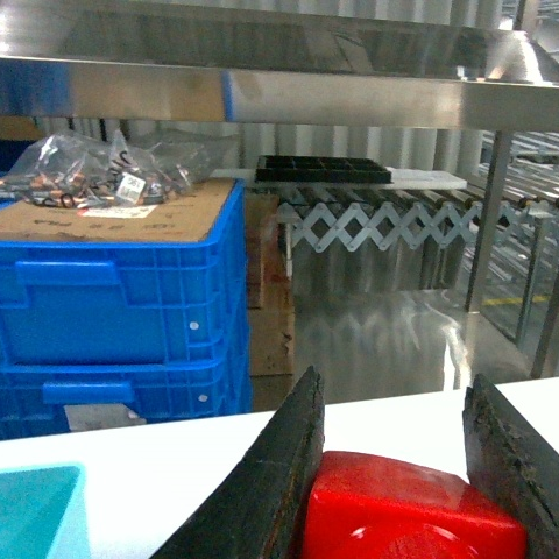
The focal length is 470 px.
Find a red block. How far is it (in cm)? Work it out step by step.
Location: (407, 514)
Endpoints: (309, 504), (496, 504)
Apparent span = 496 - 309 = 187 px
Actual span ≈ 3.0 cm
Distance from the camera = focal length * actual span / apparent span = 470 * 3.0 / 187 = 7.5 cm
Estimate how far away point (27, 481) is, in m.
0.34
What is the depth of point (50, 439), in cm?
53.1
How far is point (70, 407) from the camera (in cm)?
59.5
